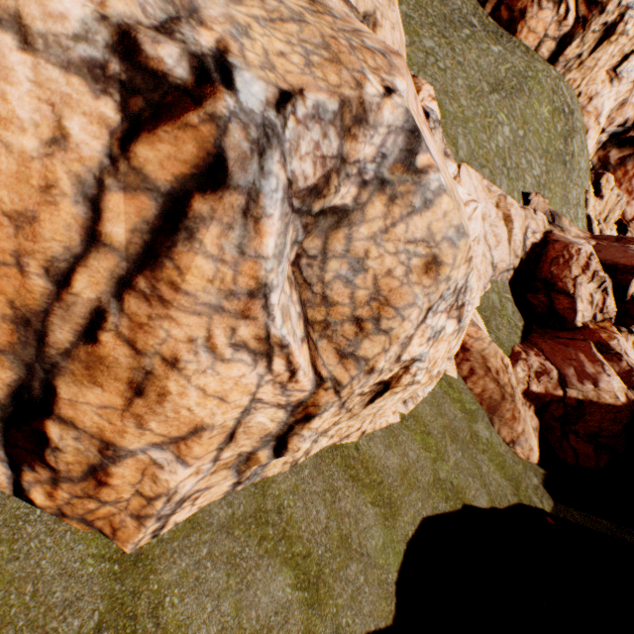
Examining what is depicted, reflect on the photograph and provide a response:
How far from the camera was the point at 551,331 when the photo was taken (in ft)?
66.2

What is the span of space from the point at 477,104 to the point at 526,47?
16912 millimetres

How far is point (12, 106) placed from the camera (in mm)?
3555

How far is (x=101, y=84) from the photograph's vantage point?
3.63m

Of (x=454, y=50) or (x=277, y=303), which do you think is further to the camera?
(x=454, y=50)

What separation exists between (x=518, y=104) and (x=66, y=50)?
113 ft

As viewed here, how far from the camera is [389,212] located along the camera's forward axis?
224 inches

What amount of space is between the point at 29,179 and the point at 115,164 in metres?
1.00

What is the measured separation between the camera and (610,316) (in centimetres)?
2044

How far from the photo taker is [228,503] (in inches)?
301

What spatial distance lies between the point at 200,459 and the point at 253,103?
5791mm

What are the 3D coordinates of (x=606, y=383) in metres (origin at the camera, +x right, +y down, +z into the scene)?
(14.84, 3.42, 16.23)

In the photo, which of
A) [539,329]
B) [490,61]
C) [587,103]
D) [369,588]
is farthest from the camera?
[587,103]

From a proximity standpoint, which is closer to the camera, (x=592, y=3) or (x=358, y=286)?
(x=358, y=286)

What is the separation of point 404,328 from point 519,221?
63.2ft

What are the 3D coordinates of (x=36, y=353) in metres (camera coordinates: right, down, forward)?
(-4.16, 0.54, 4.70)

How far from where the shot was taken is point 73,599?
581cm

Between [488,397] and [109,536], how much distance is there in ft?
46.7

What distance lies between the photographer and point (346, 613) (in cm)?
784

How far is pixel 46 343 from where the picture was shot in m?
4.62

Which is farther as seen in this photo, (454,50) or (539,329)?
(454,50)

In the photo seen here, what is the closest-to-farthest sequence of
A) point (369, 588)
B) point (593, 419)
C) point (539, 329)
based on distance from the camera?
point (369, 588)
point (593, 419)
point (539, 329)

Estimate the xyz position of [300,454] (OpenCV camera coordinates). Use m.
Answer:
(-0.44, 3.70, 8.55)
